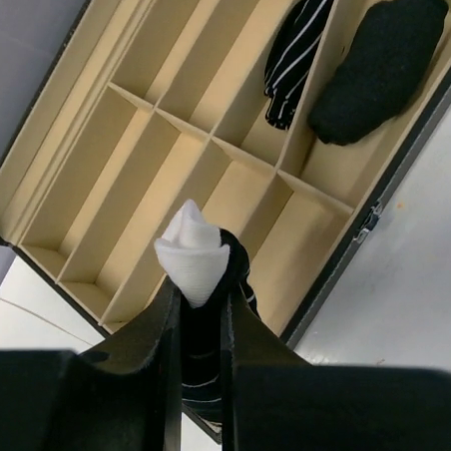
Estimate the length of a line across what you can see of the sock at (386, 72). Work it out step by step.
True size ~ 4.9 cm
Opposite edges: (349, 51), (416, 89)
Apparent size = sqrt((416 - 349)**2 + (89 - 51)**2) = 77 px
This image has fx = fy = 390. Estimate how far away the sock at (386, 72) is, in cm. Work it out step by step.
Depth = focal length * true size / apparent size = 390 * 4.9 / 77 = 24.8 cm
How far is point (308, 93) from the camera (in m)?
0.257
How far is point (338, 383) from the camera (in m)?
0.033
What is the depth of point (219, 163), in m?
0.305
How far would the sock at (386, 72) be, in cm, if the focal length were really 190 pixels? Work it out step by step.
Depth = focal length * true size / apparent size = 190 * 4.9 / 77 = 12.1 cm
